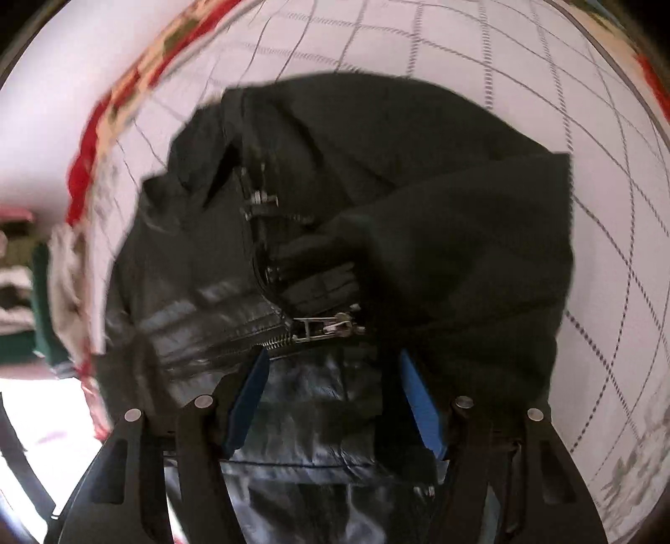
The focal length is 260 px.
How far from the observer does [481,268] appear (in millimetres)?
101

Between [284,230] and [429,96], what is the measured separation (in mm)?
120

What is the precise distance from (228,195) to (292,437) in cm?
16.4

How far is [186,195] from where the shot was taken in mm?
189

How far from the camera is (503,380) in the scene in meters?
0.093

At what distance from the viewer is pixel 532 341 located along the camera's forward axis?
0.090 metres

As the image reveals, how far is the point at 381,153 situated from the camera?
0.125 metres

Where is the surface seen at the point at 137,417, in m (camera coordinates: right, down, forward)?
(-0.064, 0.043, 0.060)

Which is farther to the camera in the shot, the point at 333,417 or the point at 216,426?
the point at 333,417

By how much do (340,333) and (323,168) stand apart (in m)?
0.094

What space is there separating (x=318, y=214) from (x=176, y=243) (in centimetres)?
13.1

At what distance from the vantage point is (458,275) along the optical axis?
0.106 meters

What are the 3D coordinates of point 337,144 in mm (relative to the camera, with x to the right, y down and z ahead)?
(5, -84, 135)

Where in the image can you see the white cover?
(607, 209)

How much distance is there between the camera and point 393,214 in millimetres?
113

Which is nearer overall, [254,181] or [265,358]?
[265,358]

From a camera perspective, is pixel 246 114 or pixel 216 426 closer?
pixel 216 426

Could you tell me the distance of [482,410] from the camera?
66mm
